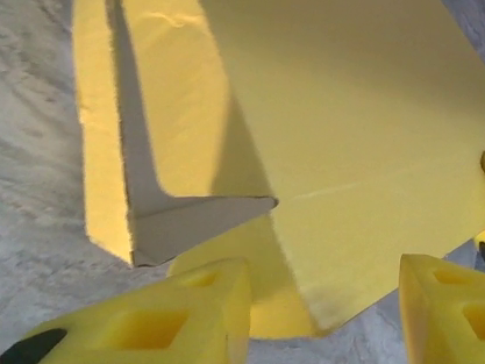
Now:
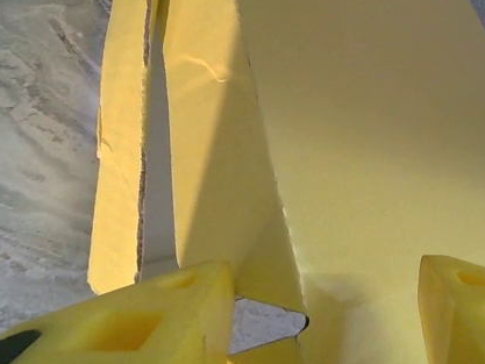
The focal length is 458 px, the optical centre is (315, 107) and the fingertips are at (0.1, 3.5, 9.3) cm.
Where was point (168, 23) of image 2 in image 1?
out of view
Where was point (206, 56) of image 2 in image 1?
[163, 8]
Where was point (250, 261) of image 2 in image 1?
[224, 170]
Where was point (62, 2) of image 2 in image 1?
out of view
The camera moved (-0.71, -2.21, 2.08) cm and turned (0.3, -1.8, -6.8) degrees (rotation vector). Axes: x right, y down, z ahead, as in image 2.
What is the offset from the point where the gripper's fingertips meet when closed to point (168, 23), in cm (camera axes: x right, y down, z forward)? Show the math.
Match in image 1: out of view, so can't triangulate
Estimated depth: about 12.6 cm
Right of the camera = (x - centre x) * depth / focal length = (168 - 315) * 12.6 / 458 = -4.0 cm
Down from the camera = (y - centre y) * depth / focal length = (23 - 107) * 12.6 / 458 = -2.3 cm
Offset = (right, down, depth) - fingertips = (-4.0, -2.3, 12.6) - (0.1, 3.5, 9.3) = (-4.1, -5.8, 3.3) cm
Between the fingers? no
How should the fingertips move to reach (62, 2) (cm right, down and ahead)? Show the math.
Match in image 1: out of view, so can't triangulate
Estimated depth: about 13.3 cm
Right of the camera = (x - centre x) * depth / focal length = (62 - 315) * 13.3 / 458 = -7.3 cm
Down from the camera = (y - centre y) * depth / focal length = (2 - 107) * 13.3 / 458 = -3.0 cm
Offset = (right, down, depth) - fingertips = (-7.3, -3.0, 13.3) - (0.1, 3.5, 9.3) = (-7.4, -6.5, 4.0) cm
Between the fingers? no
